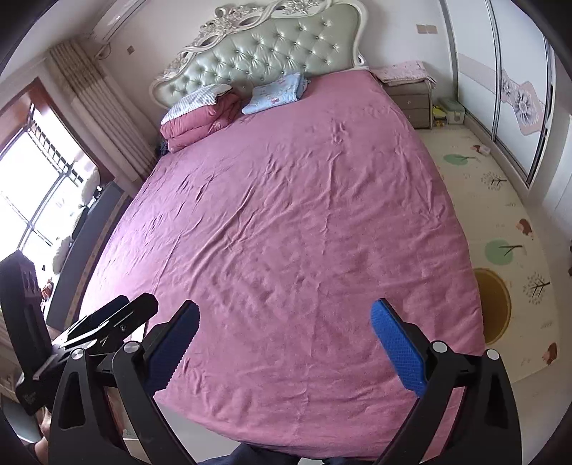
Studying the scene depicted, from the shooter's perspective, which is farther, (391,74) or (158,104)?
(158,104)

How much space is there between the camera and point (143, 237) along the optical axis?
1.003 meters

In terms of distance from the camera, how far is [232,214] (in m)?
0.787

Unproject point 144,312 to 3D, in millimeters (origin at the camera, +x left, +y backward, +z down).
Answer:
(109, -138, 55)

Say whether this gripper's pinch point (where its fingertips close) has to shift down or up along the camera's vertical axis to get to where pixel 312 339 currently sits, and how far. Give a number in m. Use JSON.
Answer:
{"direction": "down", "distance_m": 0.177}

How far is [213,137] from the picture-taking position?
1.440 metres

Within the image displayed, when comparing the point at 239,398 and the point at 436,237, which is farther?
the point at 436,237

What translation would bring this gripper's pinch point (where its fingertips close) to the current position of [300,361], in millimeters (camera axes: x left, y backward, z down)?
(-32, -287, 221)

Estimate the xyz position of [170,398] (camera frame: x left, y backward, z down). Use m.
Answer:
(0.334, -0.451, 0.460)

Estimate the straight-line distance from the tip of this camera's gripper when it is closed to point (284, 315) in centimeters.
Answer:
38.9

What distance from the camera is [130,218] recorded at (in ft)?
4.153

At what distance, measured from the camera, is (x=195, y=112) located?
134.3 centimetres

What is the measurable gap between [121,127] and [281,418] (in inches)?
102.74

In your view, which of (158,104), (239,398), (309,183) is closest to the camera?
(239,398)

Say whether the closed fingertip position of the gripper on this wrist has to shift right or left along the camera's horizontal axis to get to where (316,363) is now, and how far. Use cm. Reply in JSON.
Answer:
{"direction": "right", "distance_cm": 6.5}

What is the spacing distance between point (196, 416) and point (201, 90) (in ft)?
6.811

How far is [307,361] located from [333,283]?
0.613 feet

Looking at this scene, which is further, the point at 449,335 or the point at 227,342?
the point at 227,342

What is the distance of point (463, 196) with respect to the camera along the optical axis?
0.982 meters

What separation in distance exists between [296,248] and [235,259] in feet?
0.642

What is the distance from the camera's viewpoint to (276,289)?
54.4cm

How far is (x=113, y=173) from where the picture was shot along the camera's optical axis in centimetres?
166.4

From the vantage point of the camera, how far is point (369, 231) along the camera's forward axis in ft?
1.755

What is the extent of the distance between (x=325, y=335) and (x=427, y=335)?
0.724 ft

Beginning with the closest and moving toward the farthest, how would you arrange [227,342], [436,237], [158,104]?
[436,237]
[227,342]
[158,104]

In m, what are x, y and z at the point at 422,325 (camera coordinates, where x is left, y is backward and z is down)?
(-0.280, -0.360, 0.174)

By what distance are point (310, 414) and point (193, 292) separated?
49.3 cm
